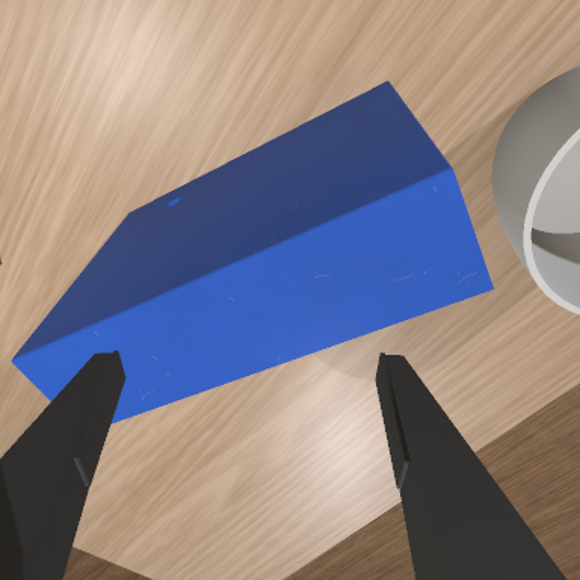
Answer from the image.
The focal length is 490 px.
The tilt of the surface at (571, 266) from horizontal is 83°.
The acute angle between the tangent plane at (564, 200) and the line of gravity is 90°.
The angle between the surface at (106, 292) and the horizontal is 90°.
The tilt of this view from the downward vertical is 33°.
